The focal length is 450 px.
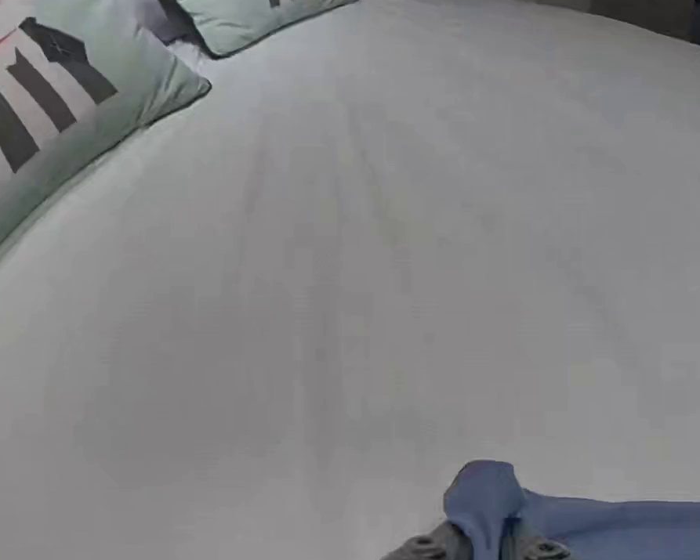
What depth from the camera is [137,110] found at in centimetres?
42.3

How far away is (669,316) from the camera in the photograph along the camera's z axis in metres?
0.204

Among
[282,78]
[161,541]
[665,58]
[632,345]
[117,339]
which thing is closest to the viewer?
[161,541]

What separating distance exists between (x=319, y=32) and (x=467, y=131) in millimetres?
419

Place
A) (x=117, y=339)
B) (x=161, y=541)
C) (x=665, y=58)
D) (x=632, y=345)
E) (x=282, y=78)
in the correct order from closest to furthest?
1. (x=161, y=541)
2. (x=632, y=345)
3. (x=117, y=339)
4. (x=282, y=78)
5. (x=665, y=58)

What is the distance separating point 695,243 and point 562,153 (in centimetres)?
13.5

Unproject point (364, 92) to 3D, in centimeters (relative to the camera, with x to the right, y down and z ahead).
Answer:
(0.5, -19.3, 44.5)

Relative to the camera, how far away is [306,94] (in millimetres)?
455

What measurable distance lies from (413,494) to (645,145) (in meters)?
0.382

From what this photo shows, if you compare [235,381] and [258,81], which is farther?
[258,81]

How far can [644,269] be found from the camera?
0.761 feet

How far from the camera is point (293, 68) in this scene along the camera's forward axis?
20.81 inches

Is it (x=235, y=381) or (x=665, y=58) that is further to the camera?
(x=665, y=58)

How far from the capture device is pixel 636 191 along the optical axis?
293mm

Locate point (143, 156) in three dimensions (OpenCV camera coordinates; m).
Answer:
(-0.203, -0.118, 0.402)

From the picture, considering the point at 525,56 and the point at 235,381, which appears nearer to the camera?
the point at 235,381

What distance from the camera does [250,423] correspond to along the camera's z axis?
0.196 m

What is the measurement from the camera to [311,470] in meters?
0.177

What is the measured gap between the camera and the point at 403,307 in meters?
0.232

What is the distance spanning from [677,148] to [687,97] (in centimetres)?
21.3

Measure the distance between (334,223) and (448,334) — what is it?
0.113 metres

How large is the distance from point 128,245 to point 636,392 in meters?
0.331

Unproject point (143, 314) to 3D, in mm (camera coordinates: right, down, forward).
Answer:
(-124, 17, 254)
